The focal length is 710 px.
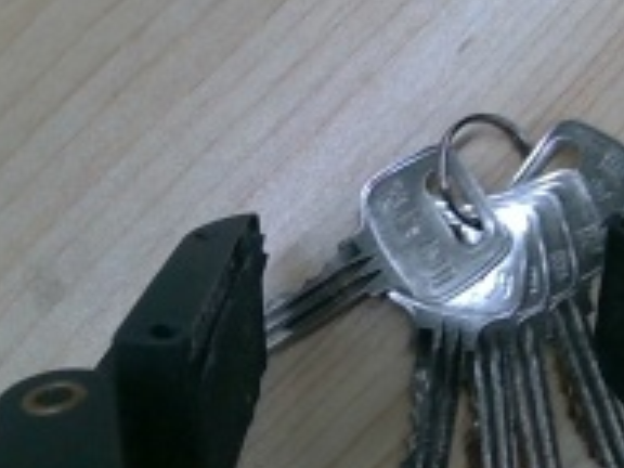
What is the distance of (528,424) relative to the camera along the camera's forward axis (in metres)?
0.116

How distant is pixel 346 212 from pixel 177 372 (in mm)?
60

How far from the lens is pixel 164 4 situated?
0.130 m

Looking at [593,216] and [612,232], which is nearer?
[612,232]

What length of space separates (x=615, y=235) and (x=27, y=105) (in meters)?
0.103

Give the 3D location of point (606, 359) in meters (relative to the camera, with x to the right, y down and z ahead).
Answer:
(0.043, 0.018, 0.100)

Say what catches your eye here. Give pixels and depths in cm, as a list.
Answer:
- keys (485, 277): 11.5 cm

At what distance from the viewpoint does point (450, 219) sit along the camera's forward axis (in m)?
0.116

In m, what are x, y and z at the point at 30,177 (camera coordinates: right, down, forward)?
(-0.050, -0.010, 0.130)

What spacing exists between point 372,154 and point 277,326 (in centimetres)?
3.4

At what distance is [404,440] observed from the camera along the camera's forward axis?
12.0 cm

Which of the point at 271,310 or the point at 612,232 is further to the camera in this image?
the point at 271,310

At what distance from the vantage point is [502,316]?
0.115m

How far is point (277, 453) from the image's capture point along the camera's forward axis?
0.122m

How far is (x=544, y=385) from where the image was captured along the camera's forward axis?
0.117m

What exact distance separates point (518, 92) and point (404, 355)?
0.051 metres

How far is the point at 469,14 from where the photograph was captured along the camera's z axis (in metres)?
0.125
